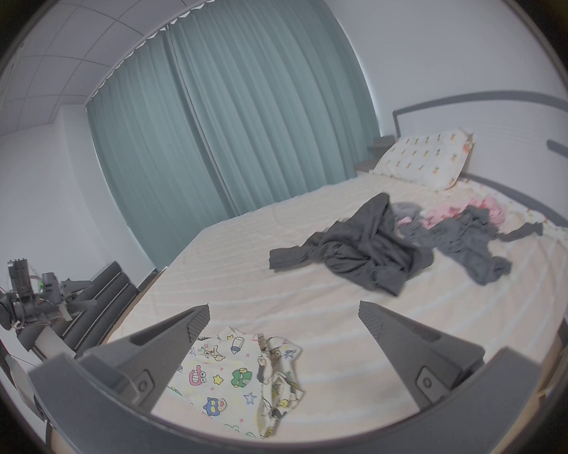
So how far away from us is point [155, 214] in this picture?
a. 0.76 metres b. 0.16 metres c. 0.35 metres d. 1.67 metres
d
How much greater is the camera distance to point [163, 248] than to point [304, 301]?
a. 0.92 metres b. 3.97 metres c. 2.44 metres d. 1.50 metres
d
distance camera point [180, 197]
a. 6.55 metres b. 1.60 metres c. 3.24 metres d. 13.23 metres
b
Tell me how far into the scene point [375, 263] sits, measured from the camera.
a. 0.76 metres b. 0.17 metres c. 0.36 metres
c
